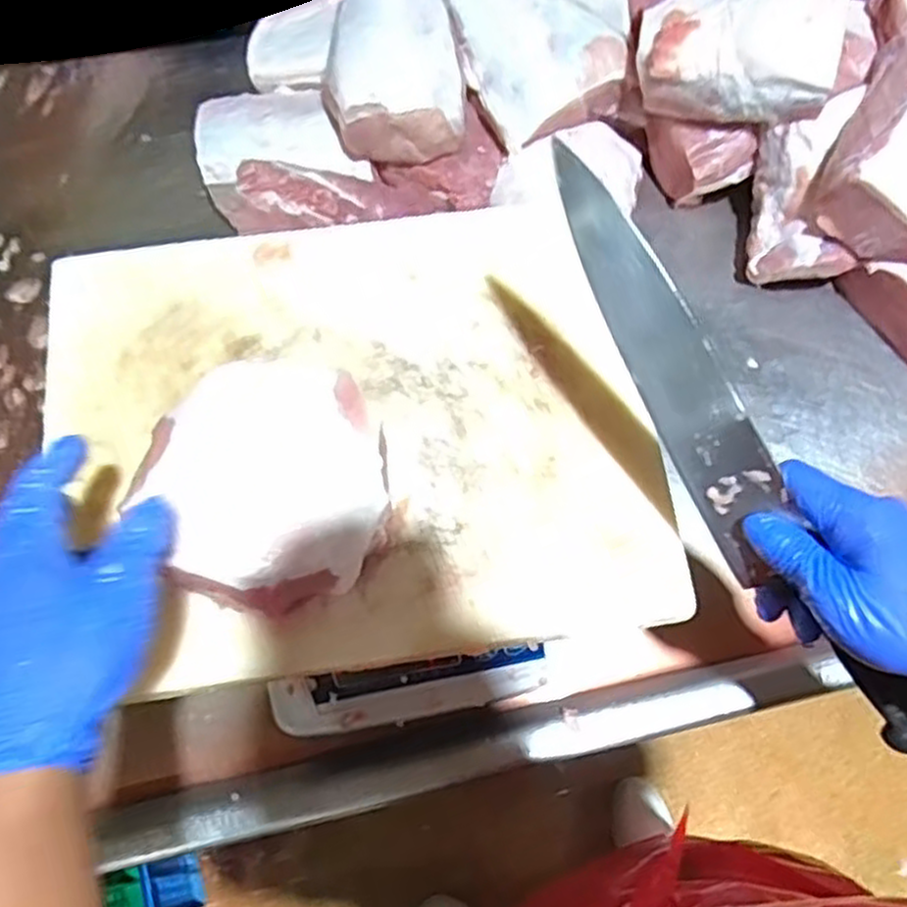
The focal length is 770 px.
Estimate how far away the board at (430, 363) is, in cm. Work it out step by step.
Endpoints: (78, 490), (644, 412)
Actual span ≈ 35.9 cm
Apparent span = √((644 - 78)² + (490 - 412)²) = 571 px
Depth = focal length × actual span / apparent span = 770 × 35.9 / 571 = 48.4 cm
